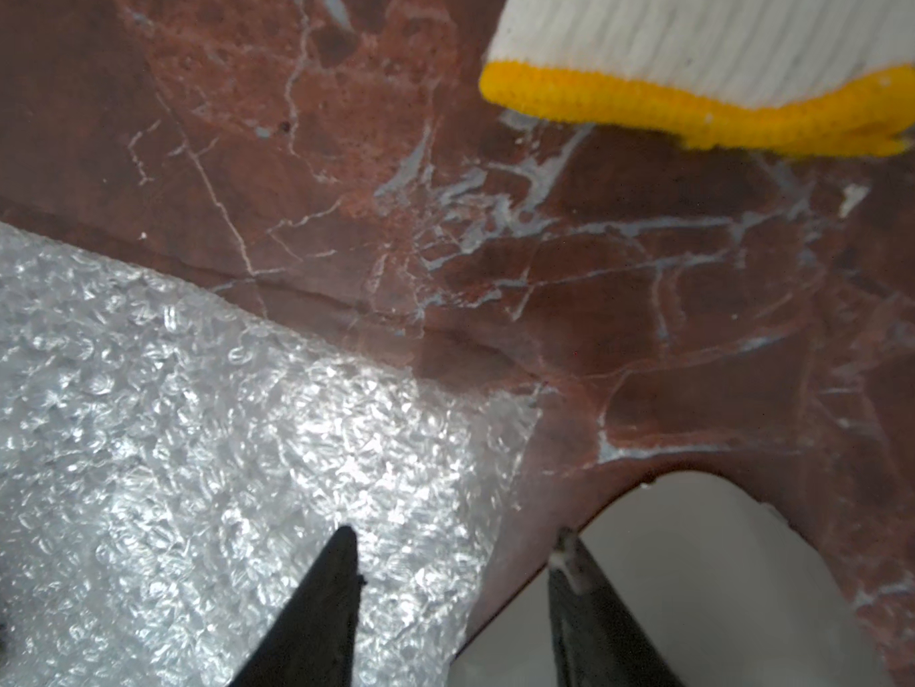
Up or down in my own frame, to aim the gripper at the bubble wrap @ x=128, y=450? Down.
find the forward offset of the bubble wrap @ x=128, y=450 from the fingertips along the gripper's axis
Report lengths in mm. Approx. 45 mm.
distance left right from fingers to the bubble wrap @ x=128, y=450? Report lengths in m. 0.105 m left.
